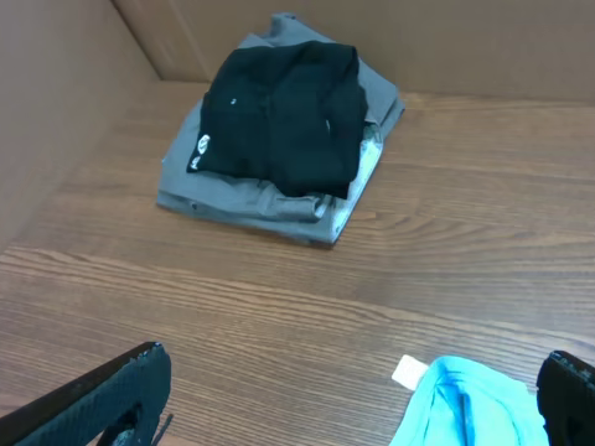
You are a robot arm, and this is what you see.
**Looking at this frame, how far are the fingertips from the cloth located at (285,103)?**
42.2 centimetres

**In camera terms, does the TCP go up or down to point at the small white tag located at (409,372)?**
Down

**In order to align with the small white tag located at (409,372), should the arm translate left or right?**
Right

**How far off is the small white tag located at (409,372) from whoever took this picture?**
37.4 centimetres

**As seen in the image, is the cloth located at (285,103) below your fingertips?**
No

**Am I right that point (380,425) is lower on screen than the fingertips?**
Yes

